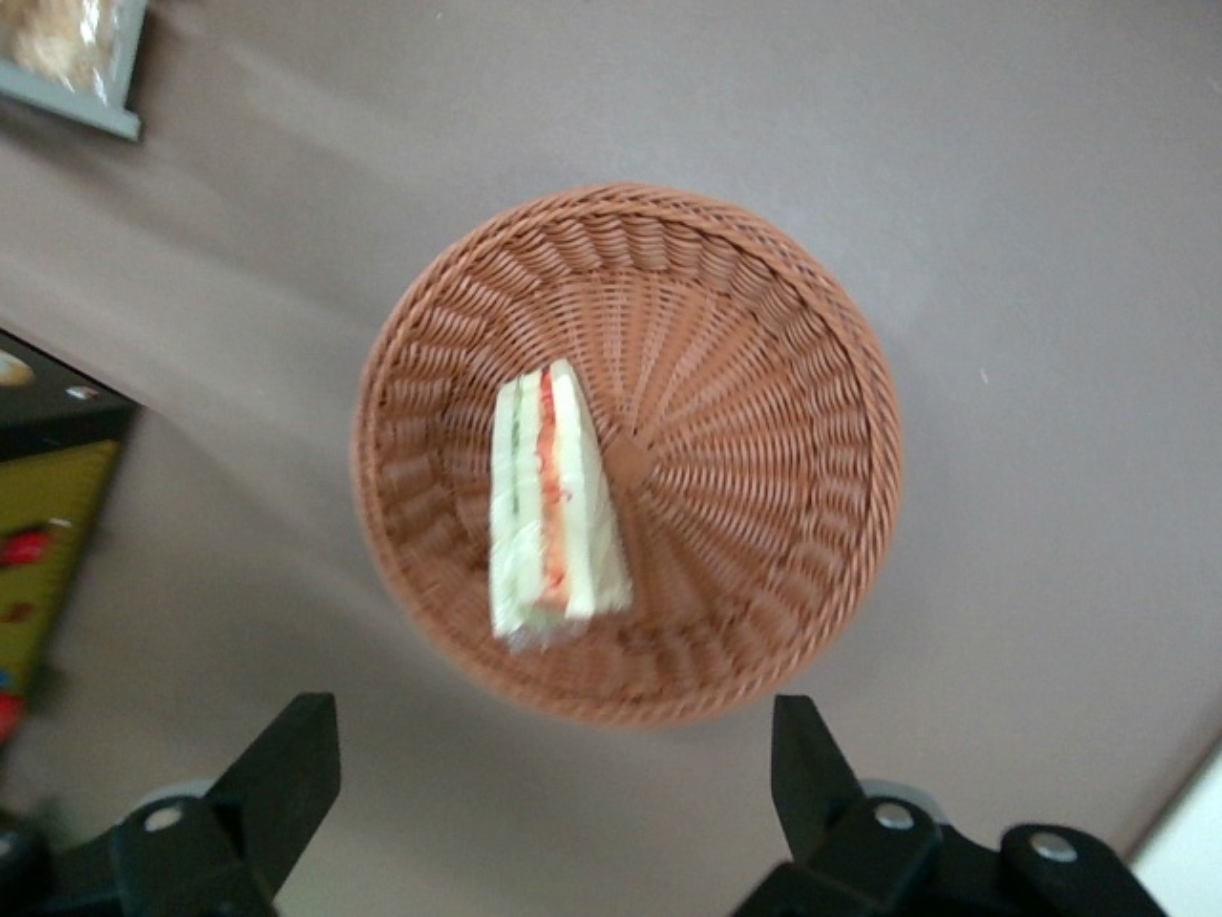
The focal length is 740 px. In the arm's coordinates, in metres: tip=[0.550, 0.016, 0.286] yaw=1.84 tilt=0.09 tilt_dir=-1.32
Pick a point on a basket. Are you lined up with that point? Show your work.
Basket: at (732, 371)
Spot straight below the gripper: (634, 480)
Offset right in the picture ≈ 0.057 m
Offset up in the picture ≈ 0.062 m
Picture right, in the arm's axes = (cos(yaw), sin(yaw)) = (cos(1.84), sin(1.84)) = (-0.266, 0.964)
Picture up, in the arm's axes = (-sin(yaw), cos(yaw)) = (-0.964, -0.266)
Move = offset right × picture right + offset up × picture up = 0.057 × (-0.266, 0.964) + 0.062 × (-0.964, -0.266) = (-0.075, 0.038) m
Target = tip + move = (0.550, 0.016) + (-0.075, 0.038) = (0.475, 0.054) m
Length of the move = √((-0.075)² + 0.038²) = 0.084 m
Lined up (within 0.02 m)? 0.084 ≥ 0.02, so no
